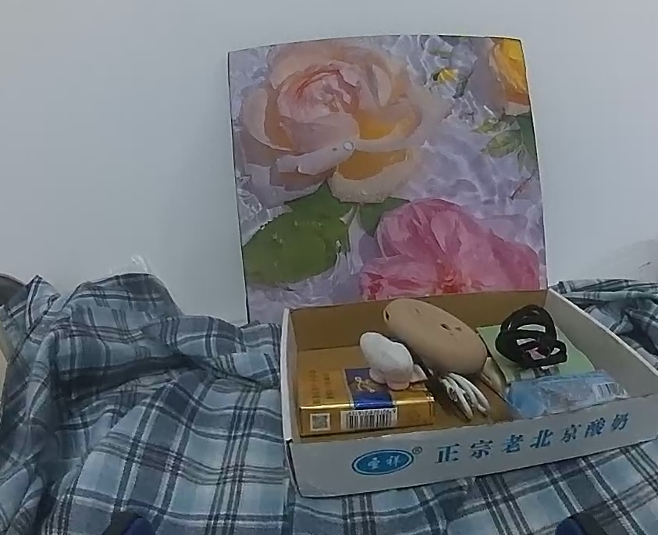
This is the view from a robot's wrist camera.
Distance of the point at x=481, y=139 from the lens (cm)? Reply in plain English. I'd say 44.6 cm.
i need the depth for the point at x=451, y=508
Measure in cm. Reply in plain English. Somewhere near 21.4 cm.
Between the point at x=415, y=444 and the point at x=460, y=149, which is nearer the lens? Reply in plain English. The point at x=415, y=444 is the nearer one.
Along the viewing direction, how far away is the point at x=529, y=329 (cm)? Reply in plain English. It's about 33.3 cm away.
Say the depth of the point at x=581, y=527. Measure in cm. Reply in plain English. Roughly 8.4 cm.
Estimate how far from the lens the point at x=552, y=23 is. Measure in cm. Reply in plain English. Looks like 46.0 cm.
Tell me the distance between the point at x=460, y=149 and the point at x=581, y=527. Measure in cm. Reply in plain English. That's roughly 40.8 cm.
